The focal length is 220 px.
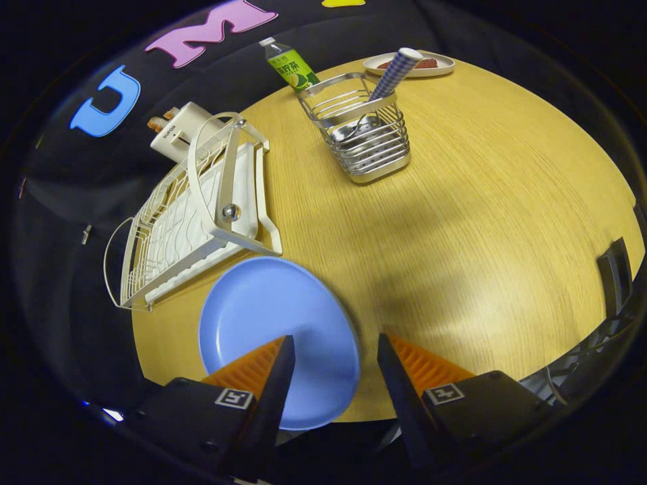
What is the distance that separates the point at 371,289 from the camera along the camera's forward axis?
175mm

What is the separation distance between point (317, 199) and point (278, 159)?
0.127m

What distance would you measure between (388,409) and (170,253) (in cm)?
42.7

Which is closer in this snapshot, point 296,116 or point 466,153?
point 466,153

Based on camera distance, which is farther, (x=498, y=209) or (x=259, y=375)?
(x=498, y=209)

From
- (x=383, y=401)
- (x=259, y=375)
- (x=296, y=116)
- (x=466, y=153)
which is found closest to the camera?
(x=259, y=375)

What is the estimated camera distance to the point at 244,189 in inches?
11.22

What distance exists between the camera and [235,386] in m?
0.071

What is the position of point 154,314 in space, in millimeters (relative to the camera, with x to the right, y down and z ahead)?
(-355, 165, 334)

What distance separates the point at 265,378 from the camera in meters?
0.083

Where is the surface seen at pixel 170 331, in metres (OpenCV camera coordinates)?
(-0.274, 0.174, 0.288)

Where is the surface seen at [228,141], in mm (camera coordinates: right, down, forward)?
(-117, -142, 226)

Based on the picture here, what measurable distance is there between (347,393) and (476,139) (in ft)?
1.018

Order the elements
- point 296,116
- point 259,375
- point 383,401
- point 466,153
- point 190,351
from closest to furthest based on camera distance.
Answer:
point 259,375
point 383,401
point 466,153
point 190,351
point 296,116

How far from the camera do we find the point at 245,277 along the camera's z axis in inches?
8.42

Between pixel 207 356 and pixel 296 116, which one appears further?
pixel 296 116

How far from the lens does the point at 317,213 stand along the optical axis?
0.764 ft

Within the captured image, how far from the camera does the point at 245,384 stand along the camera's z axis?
7.4 centimetres

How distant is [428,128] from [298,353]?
311mm

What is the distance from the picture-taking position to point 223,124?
459mm

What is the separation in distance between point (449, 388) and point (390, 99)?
18.9 cm

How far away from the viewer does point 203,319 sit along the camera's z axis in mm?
203

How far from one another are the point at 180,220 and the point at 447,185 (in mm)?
434
